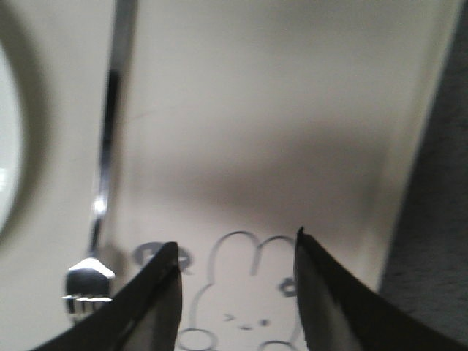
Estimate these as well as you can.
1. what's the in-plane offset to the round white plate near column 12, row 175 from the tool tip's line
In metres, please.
0.112 m left / 0.004 m up.
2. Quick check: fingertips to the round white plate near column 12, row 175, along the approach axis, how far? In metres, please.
0.067 m.
